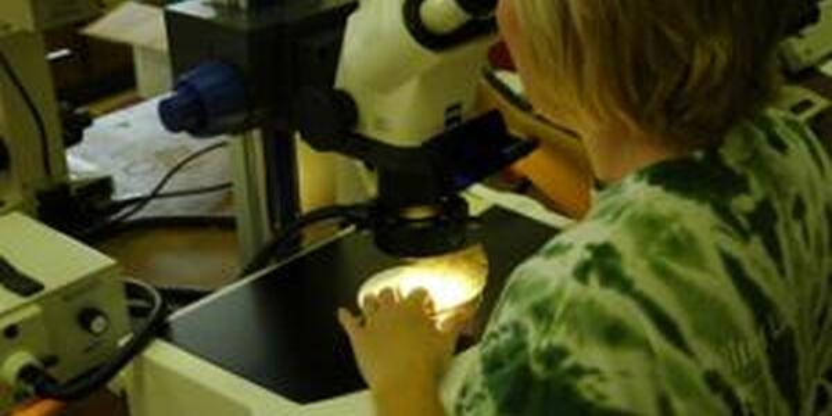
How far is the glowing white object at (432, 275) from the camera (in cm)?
109.6
